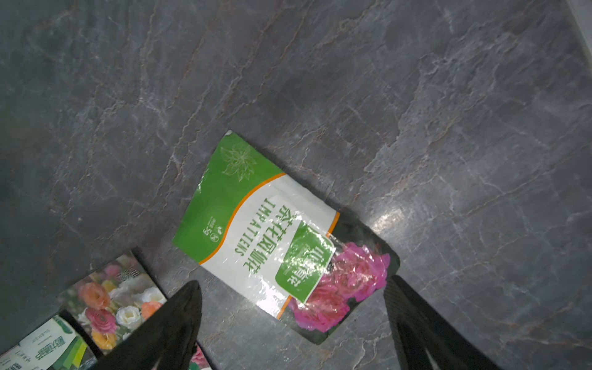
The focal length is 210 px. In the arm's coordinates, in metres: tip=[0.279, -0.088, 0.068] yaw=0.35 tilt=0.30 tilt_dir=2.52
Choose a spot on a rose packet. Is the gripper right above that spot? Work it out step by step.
Rose packet: at (297, 256)
Where the gripper would land: (305, 238)
Gap right in the picture ≈ -0.006 m
Gap up in the picture ≈ -0.015 m
Picture right, in the arm's axes = (cos(yaw), sin(yaw)) = (cos(0.35), sin(0.35)) = (0.939, 0.343)
Picture up, in the arm's axes = (-sin(yaw), cos(yaw)) = (-0.343, 0.939)
Move = gap right × picture right + gap up × picture up = -0.006 × (0.939, 0.343) + (-0.015) × (-0.343, 0.939) = (0.000, -0.016) m
New position = tip + move = (0.279, -0.088) + (0.000, -0.016) = (0.279, -0.104) m
Distance to move = √(0.000² + (-0.016)²) = 0.016 m
Lined up (within 0.02 m)? 0.016 < 0.02, so yes
